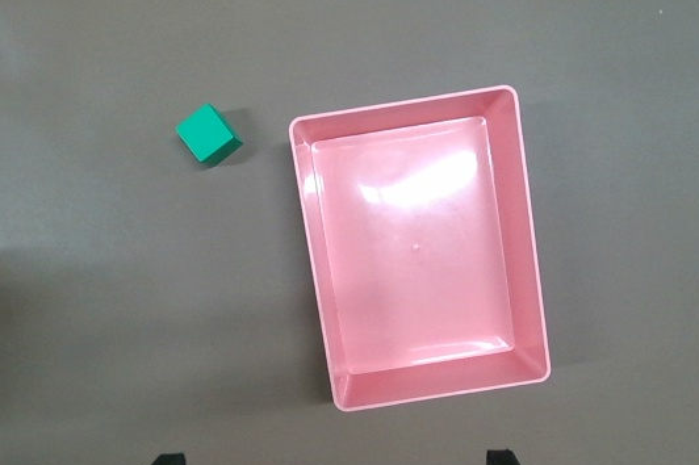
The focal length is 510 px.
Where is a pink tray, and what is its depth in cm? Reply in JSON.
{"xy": [413, 187], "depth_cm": 62.8}
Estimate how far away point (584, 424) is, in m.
0.664
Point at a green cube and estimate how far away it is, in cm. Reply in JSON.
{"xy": [205, 133], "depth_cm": 57.8}
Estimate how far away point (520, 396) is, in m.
0.660
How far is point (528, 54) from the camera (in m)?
0.611
